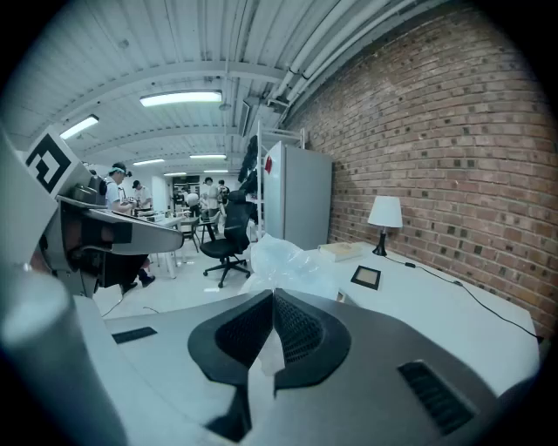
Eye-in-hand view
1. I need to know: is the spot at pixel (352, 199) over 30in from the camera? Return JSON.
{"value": true}
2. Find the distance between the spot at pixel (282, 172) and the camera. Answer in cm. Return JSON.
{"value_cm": 102.3}
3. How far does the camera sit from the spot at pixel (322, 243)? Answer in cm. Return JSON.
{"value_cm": 132.2}
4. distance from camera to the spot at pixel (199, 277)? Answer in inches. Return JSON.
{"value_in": 63.9}
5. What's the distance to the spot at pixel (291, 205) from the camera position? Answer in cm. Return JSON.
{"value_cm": 111.2}
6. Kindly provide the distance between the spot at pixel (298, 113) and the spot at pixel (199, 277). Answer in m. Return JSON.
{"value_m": 2.890}
